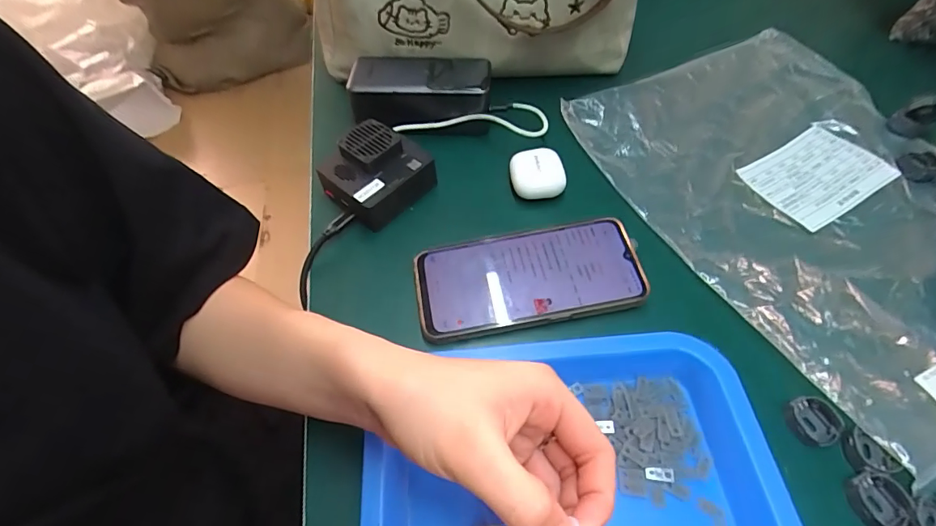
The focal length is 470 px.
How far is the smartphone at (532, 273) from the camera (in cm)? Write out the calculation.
Edges: (416, 299), (638, 258)
True size parallel to the image plane ~ 16.9 cm
Apparent size = sqrt((638 - 416)**2 + (299 - 258)**2) = 226 px
Distance from the camera = focal length * true size / apparent size = 470 * 16.9 / 226 = 35.1 cm
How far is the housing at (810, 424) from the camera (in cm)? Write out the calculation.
Edges: (786, 421), (843, 421)
True size parallel to the image plane ~ 3.5 cm
Apparent size = 843 - 786 = 57 px
Distance from the camera = focal length * true size / apparent size = 470 * 3.5 / 57 = 28.9 cm
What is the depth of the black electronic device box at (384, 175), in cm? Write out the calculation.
Edges: (339, 140), (415, 202)
True size parallel to the image plane ~ 8.2 cm
Apparent size = sqrt((415 - 339)**2 + (202 - 140)**2) = 98 px
Distance from the camera = focal length * true size / apparent size = 470 * 8.2 / 98 = 39.3 cm
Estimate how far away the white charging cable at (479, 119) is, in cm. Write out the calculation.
Edges: (393, 127), (547, 132)
True size parallel to the image plane ~ 14.2 cm
Apparent size = sqrt((547 - 393)**2 + (132 - 127)**2) = 154 px
Distance from the camera = focal length * true size / apparent size = 470 * 14.2 / 154 = 43.3 cm
